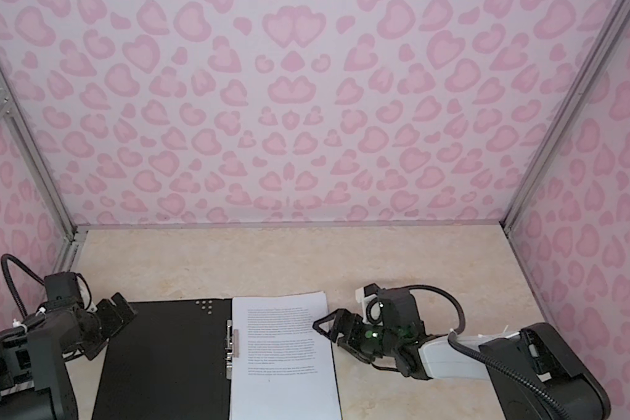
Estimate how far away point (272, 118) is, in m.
1.035
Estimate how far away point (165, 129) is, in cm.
105.0
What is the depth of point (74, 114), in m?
1.017
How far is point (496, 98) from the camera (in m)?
0.995
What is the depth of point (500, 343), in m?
0.548
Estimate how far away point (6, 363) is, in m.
0.551
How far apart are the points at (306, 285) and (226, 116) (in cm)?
42.9
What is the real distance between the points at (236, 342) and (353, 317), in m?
0.262
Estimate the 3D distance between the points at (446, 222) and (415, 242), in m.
0.128
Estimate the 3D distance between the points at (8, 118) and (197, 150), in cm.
40.4
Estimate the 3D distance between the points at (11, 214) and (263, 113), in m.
0.604
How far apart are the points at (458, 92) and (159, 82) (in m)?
0.634
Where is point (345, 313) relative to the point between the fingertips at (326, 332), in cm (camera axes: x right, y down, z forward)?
2.6, -4.9, -8.3
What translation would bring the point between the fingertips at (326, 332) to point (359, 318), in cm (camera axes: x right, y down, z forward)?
5.3, -4.0, -8.4
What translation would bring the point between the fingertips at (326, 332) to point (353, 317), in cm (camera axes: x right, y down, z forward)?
4.0, -4.3, -9.3
